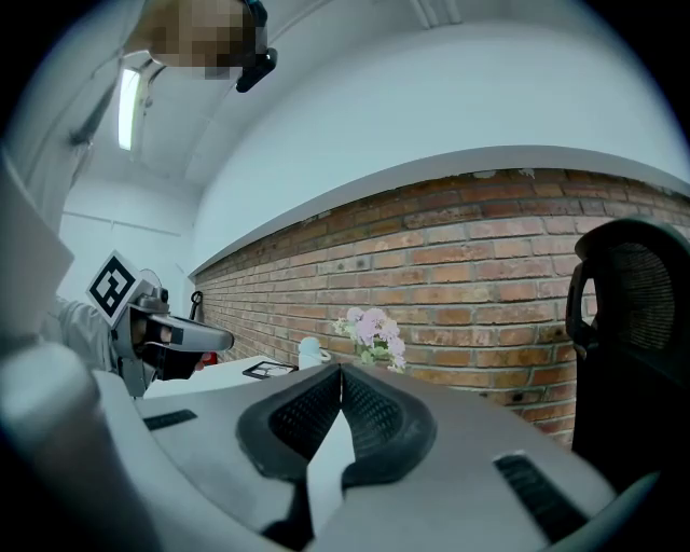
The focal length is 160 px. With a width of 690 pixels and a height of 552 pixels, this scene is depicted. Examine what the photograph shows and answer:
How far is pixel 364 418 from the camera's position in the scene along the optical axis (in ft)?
0.24

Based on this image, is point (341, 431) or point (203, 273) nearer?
point (341, 431)

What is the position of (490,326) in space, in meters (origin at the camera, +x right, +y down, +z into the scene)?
(0.378, 0.118, 0.334)

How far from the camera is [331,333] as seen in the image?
1.960 feet

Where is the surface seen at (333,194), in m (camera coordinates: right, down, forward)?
(-0.036, -0.287, 0.505)

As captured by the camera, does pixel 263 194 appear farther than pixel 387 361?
Yes

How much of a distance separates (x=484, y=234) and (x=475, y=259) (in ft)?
0.25

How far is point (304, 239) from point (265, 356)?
0.68m

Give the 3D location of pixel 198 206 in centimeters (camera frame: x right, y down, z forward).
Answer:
(-199.2, -101.9, 167.6)

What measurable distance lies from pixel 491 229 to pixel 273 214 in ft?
2.54

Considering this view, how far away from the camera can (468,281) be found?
377mm

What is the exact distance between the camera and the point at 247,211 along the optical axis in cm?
77.3

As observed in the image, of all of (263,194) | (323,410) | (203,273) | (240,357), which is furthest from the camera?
(203,273)

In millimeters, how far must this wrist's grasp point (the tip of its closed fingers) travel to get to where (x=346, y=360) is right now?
501

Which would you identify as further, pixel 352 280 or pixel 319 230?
pixel 319 230

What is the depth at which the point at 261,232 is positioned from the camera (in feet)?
2.56

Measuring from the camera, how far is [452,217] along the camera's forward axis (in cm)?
40.9

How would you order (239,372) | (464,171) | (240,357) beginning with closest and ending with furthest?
(464,171), (239,372), (240,357)

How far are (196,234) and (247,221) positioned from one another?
151.9cm

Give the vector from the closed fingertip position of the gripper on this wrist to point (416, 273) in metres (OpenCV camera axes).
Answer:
(0.219, -0.075, 0.349)

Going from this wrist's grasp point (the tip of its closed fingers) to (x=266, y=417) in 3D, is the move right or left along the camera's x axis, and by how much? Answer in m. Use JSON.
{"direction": "left", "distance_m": 0.021}

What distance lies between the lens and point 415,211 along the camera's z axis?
0.47m

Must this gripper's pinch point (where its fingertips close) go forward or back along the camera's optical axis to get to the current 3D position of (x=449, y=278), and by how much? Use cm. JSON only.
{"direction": "forward", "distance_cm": 30.0}

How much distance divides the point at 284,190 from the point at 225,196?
81.8 cm

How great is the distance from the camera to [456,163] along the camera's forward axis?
12.76 inches

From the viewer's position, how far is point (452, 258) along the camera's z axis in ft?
1.33

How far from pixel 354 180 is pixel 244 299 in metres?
1.01
